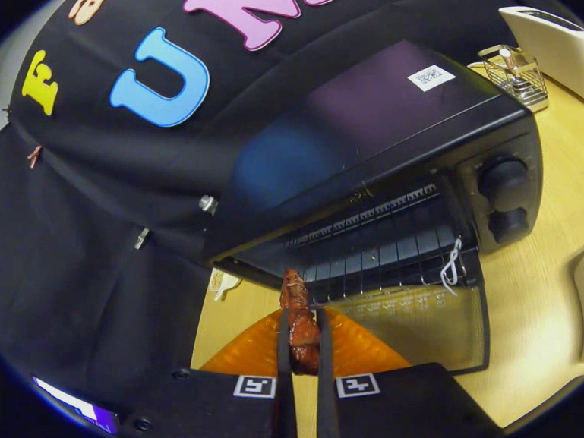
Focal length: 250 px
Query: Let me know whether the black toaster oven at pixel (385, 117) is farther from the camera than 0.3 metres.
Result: No
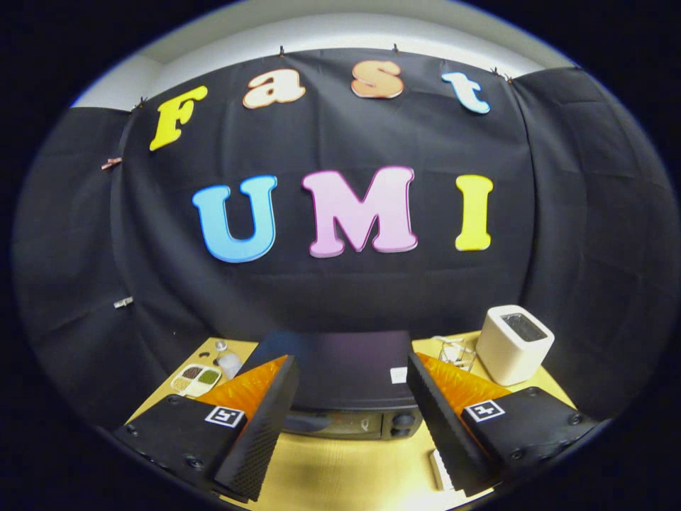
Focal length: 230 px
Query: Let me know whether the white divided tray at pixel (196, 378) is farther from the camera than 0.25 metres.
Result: Yes
